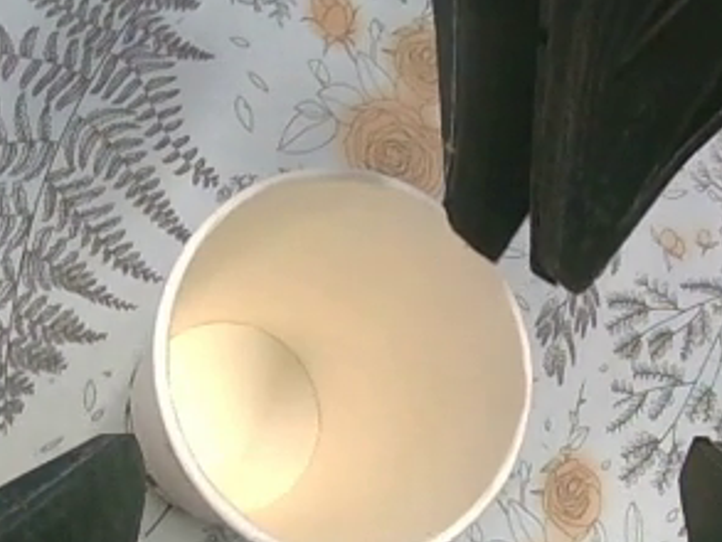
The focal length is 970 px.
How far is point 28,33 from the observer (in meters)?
0.314

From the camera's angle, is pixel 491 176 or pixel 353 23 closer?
pixel 491 176

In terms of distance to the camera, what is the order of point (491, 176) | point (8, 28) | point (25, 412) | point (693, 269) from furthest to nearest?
point (693, 269) > point (8, 28) > point (25, 412) > point (491, 176)

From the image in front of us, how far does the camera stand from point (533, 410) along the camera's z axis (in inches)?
13.94

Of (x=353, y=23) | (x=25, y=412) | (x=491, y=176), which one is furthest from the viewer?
(x=353, y=23)

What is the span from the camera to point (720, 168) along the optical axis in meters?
0.424

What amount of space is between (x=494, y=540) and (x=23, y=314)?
17.3 cm

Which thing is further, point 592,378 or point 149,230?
point 592,378

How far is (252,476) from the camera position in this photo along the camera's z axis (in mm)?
301

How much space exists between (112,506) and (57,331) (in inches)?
6.59

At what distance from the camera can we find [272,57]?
34.6 centimetres

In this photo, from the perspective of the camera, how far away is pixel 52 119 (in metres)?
0.310

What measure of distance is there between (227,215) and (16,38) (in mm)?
142

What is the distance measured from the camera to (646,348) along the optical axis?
38.3 centimetres

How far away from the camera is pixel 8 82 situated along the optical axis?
307 millimetres

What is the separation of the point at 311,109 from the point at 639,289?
5.94 inches

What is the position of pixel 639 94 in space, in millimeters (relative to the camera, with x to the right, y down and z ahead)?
(42, -27, 147)

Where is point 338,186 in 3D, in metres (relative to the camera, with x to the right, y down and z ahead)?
(-0.005, -0.019, 0.226)

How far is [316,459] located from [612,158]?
0.596 ft

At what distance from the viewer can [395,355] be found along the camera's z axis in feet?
0.873

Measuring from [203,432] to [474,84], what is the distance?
172 millimetres

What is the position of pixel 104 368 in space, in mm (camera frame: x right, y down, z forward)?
(-77, 30, 296)

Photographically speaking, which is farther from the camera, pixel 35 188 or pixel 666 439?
pixel 666 439
